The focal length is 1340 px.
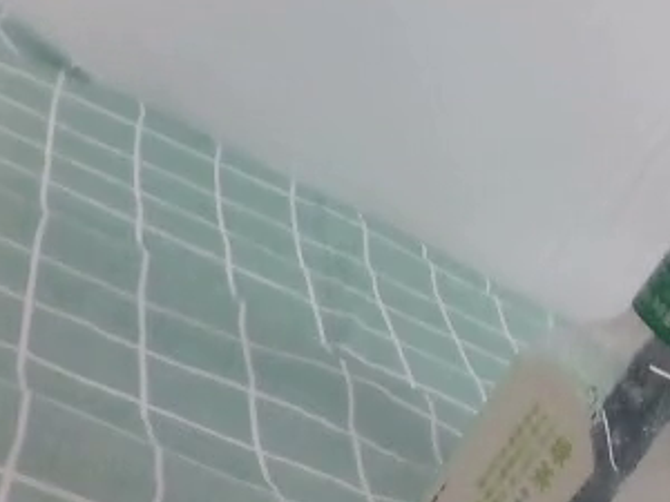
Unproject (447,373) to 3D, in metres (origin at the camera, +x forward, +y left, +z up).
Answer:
(0.679, -0.056, -0.062)

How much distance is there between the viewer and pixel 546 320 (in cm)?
85.2

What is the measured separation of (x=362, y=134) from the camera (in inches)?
32.14

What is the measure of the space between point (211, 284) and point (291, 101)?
0.713ft

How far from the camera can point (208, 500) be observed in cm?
45.0

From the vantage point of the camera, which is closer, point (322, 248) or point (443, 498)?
point (443, 498)

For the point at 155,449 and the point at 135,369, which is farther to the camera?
the point at 135,369

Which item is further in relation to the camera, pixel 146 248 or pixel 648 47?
pixel 648 47

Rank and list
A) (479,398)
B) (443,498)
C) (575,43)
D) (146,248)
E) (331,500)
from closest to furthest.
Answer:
(443,498) < (331,500) < (146,248) < (479,398) < (575,43)

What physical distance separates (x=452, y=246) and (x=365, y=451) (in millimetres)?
323

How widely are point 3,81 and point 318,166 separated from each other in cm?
20.8

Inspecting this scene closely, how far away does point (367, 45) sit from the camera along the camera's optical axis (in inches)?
31.14

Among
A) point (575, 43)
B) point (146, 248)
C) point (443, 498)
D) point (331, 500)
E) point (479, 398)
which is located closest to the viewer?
point (443, 498)

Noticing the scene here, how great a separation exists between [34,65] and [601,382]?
491mm

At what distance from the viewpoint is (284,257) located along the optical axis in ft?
2.29

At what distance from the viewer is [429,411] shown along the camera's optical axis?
0.62 meters

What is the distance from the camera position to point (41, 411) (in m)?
0.44

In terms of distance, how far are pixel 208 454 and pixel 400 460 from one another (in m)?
0.11

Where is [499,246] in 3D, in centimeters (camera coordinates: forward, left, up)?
(86.0, -10.4, 0.3)

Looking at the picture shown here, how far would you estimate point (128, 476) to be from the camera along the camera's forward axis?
0.44 meters

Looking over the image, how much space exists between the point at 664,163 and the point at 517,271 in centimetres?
11.2

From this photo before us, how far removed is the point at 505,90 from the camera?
0.81 metres

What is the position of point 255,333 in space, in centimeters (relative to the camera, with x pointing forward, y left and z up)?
(59.4, 3.5, -3.7)
